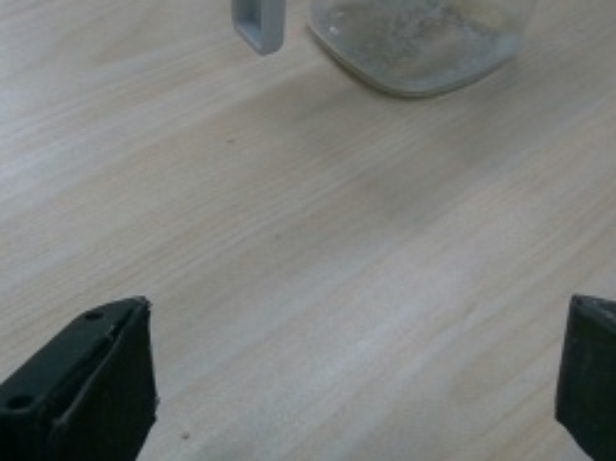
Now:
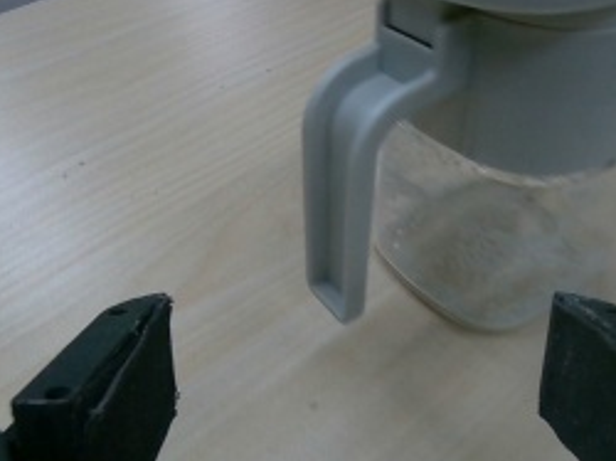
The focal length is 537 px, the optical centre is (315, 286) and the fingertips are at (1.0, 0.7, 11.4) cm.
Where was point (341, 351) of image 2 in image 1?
[263, 103]
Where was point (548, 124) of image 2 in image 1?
out of view
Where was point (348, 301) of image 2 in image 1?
[266, 35]
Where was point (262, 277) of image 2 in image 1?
[195, 43]
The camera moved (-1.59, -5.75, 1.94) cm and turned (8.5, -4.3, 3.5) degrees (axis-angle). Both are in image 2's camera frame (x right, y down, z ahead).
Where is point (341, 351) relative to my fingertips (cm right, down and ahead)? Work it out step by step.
In image 1: (263, 103)
Lens distortion: small
With the camera's turn undone = (263, 103) rotated by (-8.5, 4.3, -3.5) degrees = (296, 191)
Disparity in y = 191 - 351 = -160 px
Pixels from centre = 191 - 286 = -95 px
Depth = (focal length * move down - pixels from centre * move ahead) / disparity = (537 * (-5.75) - (-95) * 1.94) / (-160) = (-3087.75 - (-184.3)) / (-160) = -2903.45 / (-160) = 18.1 cm
Right of the camera = (x - centre x) * depth / focal length = (341 - 315) * 18.1 / 537 = 0.9 cm
Down from the camera = (y - centre y) * depth / focal length = (351 - 286) * 18.1 / 537 = 2.2 cm
From the fingertips = (right, down, depth) - fingertips = (0.9, 2.2, 18.1) - (1.0, 0.7, 11.4) = (-0.1, 1.5, 6.7) cm
Between the fingers? no
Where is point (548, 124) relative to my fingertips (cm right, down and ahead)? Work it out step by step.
In image 1: out of view, so can't triangulate
Depth by eye: about 12.9 cm
Right of the camera = (x - centre x) * depth / focal length = (548 - 315) * 12.9 / 537 = 5.6 cm
Down from the camera = (y - centre y) * depth / focal length = (124 - 286) * 12.9 / 537 = -3.9 cm
From the fingertips = (right, down, depth) - fingertips = (5.6, -3.9, 12.9) - (1.0, 0.7, 11.4) = (4.6, -4.6, 1.5) cm
Between the fingers? no
